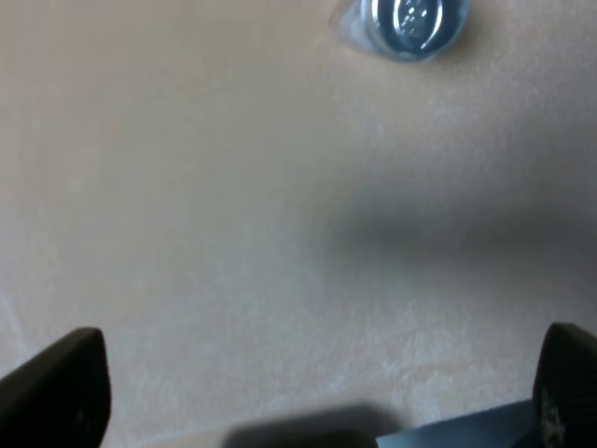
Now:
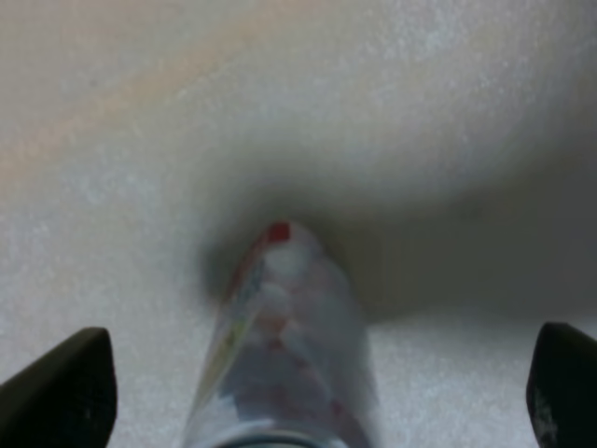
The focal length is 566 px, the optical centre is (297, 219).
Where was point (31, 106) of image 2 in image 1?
out of view
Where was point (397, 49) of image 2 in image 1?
out of view
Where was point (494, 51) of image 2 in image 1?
out of view
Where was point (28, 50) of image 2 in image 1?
out of view
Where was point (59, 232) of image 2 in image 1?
out of view
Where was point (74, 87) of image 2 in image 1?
out of view
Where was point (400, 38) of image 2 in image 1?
out of view
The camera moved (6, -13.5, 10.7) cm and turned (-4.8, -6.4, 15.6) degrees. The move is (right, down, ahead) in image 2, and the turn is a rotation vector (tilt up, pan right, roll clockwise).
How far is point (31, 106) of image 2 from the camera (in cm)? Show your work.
In image 1: out of view, so can't triangulate
Depth by eye ≈ 12.6 cm
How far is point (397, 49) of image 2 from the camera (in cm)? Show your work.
In image 1: out of view, so can't triangulate
Depth by eye ≈ 12.0 cm
